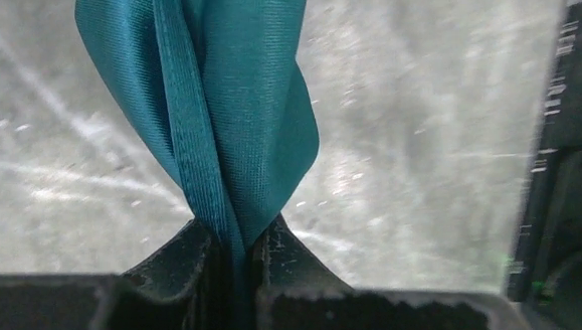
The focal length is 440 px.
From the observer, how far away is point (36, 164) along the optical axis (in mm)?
211

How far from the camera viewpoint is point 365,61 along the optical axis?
0.765 feet

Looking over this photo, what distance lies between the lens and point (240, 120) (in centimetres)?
9.9

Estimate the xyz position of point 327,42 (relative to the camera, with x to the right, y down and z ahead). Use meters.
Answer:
(0.019, -0.064, 0.224)

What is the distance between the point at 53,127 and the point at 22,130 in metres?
0.015

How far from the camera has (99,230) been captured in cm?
23.2

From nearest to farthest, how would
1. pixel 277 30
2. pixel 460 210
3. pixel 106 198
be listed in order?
pixel 277 30 < pixel 106 198 < pixel 460 210

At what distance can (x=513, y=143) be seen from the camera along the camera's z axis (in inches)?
10.86

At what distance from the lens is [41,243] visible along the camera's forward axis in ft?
0.746

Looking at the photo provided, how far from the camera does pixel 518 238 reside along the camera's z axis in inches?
12.07

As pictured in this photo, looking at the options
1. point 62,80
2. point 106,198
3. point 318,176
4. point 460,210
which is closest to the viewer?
point 62,80

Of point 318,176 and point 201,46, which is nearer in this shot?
point 201,46

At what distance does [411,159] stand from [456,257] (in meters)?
0.084

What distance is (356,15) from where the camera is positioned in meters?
0.223

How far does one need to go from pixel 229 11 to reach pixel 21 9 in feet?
0.480

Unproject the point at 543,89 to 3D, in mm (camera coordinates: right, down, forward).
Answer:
(151, -46, 267)

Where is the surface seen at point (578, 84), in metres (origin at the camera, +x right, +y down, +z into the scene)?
(0.174, -0.049, 0.269)

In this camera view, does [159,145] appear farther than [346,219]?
No

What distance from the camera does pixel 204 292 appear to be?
0.066 metres

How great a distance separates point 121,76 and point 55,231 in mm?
159

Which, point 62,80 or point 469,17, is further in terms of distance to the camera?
point 469,17

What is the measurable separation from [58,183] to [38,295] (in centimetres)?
21.1

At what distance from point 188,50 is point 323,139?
154 millimetres
